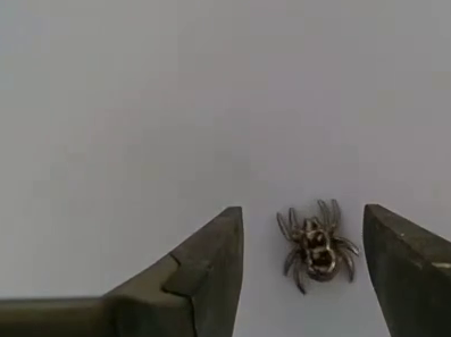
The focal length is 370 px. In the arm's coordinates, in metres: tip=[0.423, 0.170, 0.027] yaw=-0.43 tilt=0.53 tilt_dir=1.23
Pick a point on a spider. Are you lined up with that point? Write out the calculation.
Spider: at (315, 244)
Spot straight below the gripper: (300, 228)
Error right in the image ≈ 0.006 m
Error up in the image ≈ -0.005 m
Image right, in the arm's axes = (cos(yaw), sin(yaw)) = (cos(-0.43), sin(-0.43)) = (0.909, -0.417)
Image up, in the arm's axes = (-sin(yaw), cos(yaw)) = (0.417, 0.909)
Move = error right * image right + error up * image up = 0.006 * (0.909, -0.417) + (-0.005) * (0.417, 0.909) = (0.003, -0.007) m
New position = tip + move = (0.423, 0.170) + (0.003, -0.007) = (0.426, 0.163) m
Length of the move = sqrt(0.003^2 + (-0.007)^2) = 0.008 m
Lined up (within 0.02 m)? 0.008 < 0.02, so yes
